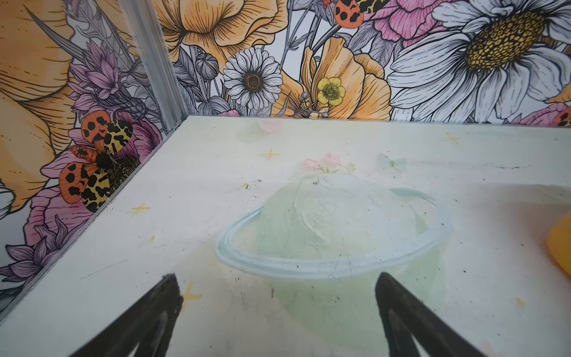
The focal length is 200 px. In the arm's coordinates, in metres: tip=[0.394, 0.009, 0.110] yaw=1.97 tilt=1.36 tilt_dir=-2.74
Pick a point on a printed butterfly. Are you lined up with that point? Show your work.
Printed butterfly: at (84, 179)
Spot straight below the gripper: (281, 350)
Error right in the picture: about -0.292 m
Error up in the picture: about 0.191 m
Picture right, in the arm's axes = (cos(yaw), sin(yaw)) = (cos(1.97), sin(1.97)) = (-0.389, 0.921)
Picture up, in the arm's axes = (-sin(yaw), cos(yaw)) = (-0.921, -0.389)
Move = error right * picture right + error up * picture up = -0.292 * (-0.389, 0.921) + 0.191 * (-0.921, -0.389) = (-0.062, -0.343) m
Goal = tip + move = (0.394, 0.009) + (-0.062, -0.343) = (0.332, -0.334) m
Length of the move = sqrt((-0.062)^2 + (-0.343)^2) = 0.349 m
Lined up (within 0.02 m)? 0.349 >= 0.02, so no
